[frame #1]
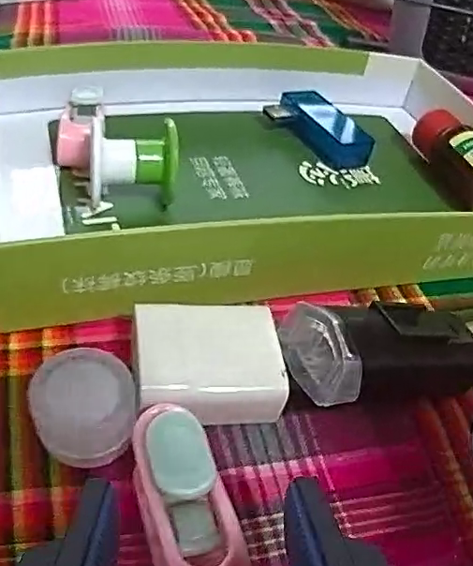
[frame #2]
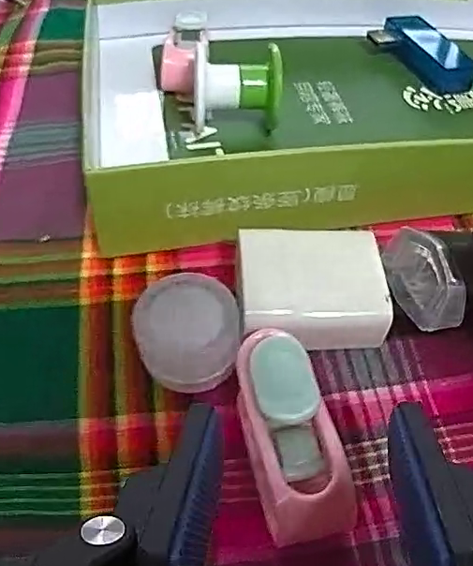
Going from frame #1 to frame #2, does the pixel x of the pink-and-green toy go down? no
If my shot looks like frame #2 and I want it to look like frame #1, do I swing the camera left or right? right
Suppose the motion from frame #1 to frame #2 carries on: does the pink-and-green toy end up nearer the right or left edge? right
